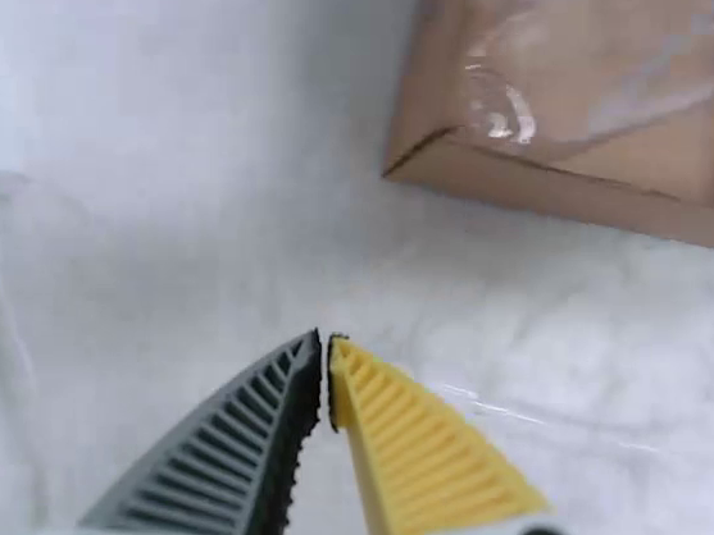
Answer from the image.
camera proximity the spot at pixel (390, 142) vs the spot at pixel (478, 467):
The spot at pixel (478, 467)
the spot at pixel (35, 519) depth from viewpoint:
14.9 cm
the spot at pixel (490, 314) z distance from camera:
17.8 cm
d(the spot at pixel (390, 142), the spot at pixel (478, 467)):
11.0 cm
